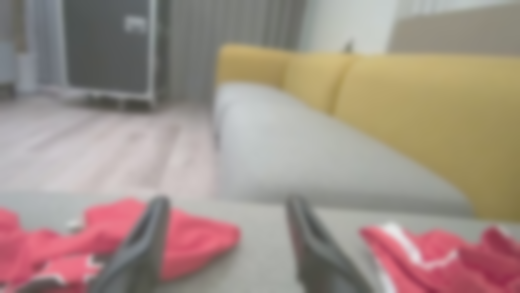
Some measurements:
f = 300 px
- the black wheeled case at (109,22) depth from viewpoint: 7.4 ft
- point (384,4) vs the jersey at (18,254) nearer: the jersey at (18,254)
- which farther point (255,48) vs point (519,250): point (255,48)
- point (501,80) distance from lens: 2.7 ft
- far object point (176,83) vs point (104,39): point (176,83)
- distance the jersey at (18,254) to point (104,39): 8.1 ft
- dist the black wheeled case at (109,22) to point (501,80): 7.8 ft
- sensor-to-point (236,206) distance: 1.4 ft
